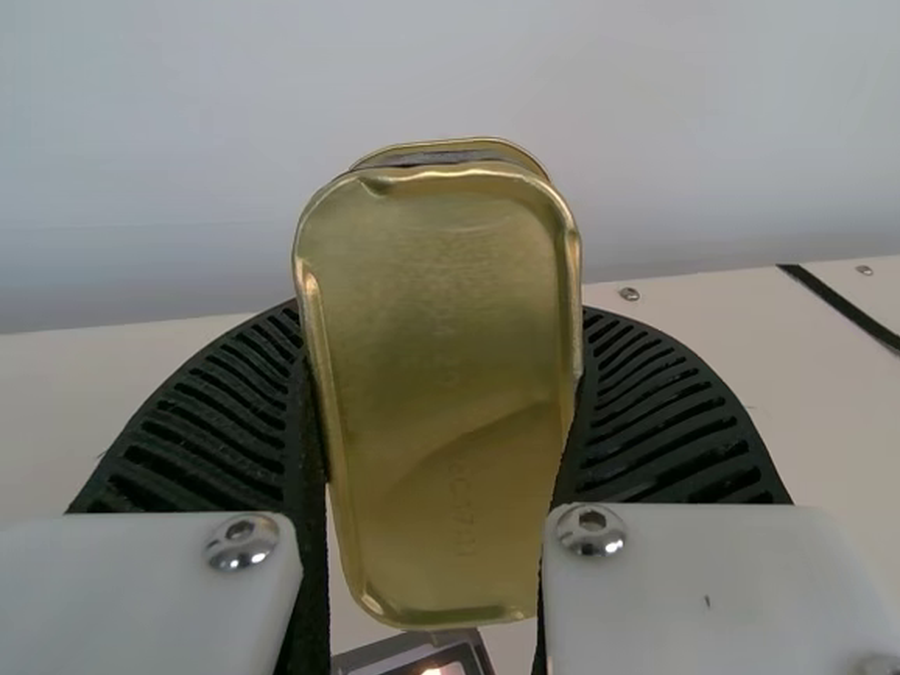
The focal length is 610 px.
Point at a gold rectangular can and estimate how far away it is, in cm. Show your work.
Position in the image: (438, 253)
Edge pixels: (319, 396), (579, 370)
Apparent span = √((579 − 319)² + (396 − 370)²) = 261 px
True span ≈ 4.5 cm
Depth = focal length × true span / apparent span = 610 × 4.5 / 261 = 10.5 cm
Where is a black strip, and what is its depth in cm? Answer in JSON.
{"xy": [798, 272], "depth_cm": 50.3}
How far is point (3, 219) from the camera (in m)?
0.308
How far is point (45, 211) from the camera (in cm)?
31.3
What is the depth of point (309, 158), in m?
0.349
